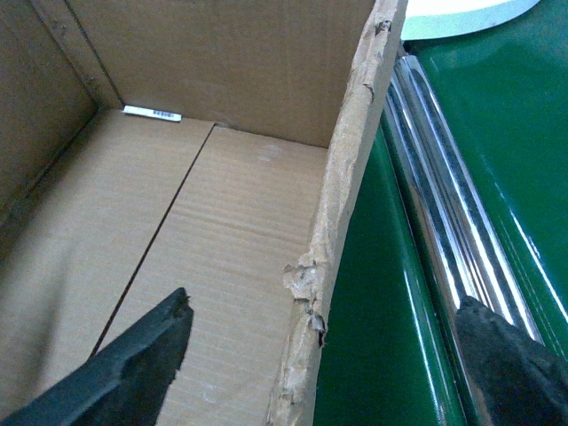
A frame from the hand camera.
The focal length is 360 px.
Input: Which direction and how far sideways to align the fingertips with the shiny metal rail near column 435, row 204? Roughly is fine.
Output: Right: 12 centimeters.
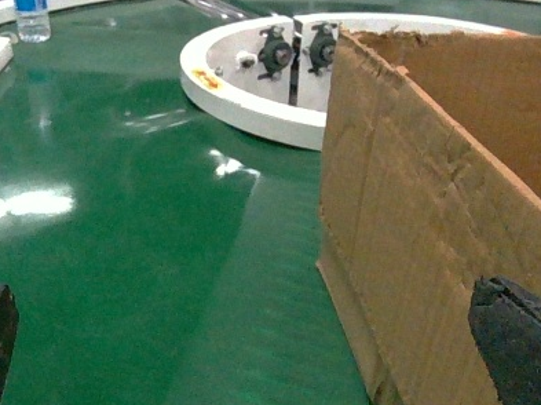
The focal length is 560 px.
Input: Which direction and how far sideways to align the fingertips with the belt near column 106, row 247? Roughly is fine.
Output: Left: 10 centimeters.
